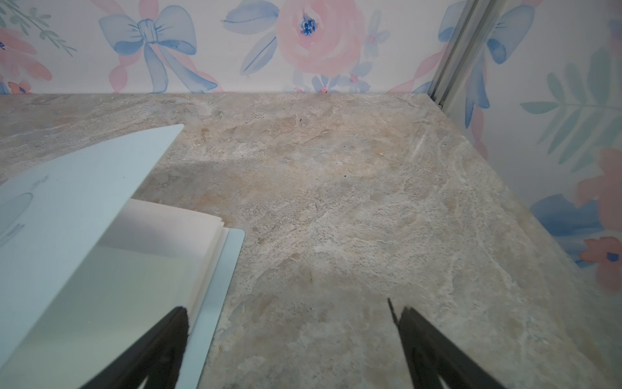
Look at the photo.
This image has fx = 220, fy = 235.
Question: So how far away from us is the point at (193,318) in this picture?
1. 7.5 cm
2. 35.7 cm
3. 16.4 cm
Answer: 3.

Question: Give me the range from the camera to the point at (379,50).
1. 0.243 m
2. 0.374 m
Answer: 2.

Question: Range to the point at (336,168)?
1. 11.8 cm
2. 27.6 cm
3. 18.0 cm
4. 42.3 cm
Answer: 2.

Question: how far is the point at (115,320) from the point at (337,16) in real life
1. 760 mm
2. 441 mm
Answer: 2.

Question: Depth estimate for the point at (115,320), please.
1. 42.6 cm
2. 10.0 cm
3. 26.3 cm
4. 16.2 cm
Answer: 4.

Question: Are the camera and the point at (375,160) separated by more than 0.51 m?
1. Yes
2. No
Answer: 2.

